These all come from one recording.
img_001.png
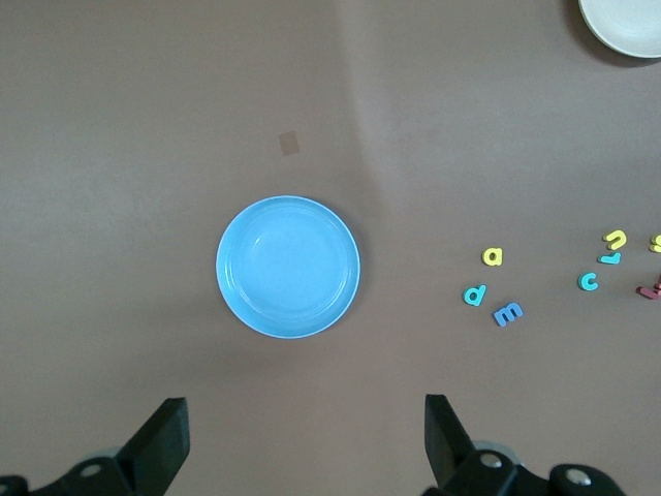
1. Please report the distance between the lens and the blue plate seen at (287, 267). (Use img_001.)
56.9 centimeters
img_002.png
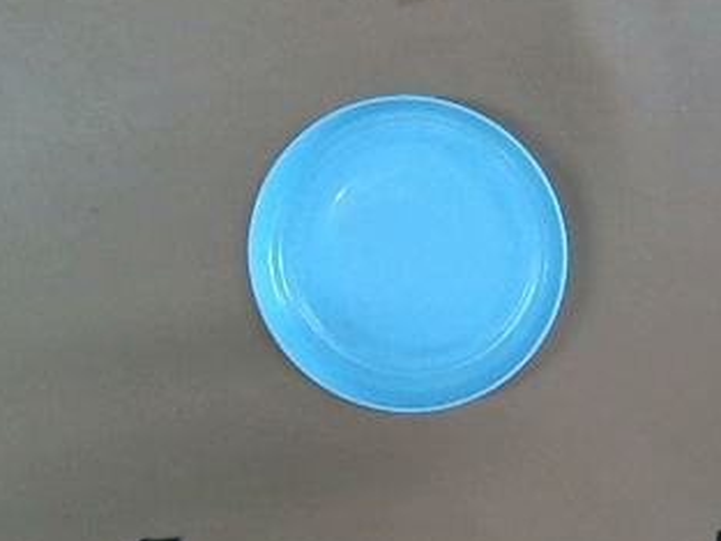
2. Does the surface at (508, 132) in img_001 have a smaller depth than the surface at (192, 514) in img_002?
yes
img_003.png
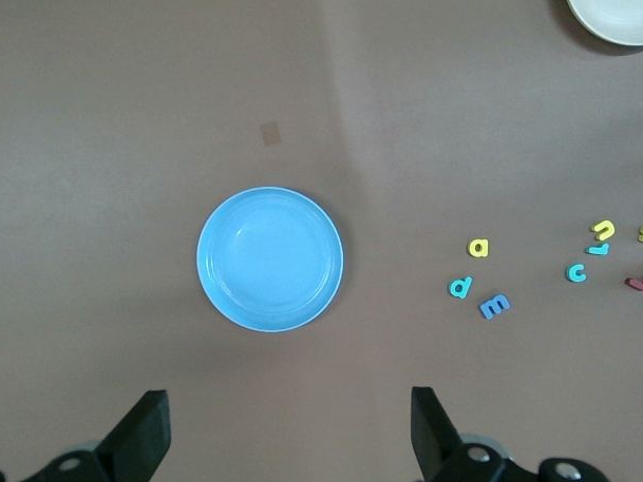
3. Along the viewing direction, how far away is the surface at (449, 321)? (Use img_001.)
57.7 centimeters
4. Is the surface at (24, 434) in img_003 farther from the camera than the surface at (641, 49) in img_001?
yes
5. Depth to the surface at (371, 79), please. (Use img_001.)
54.4 centimeters
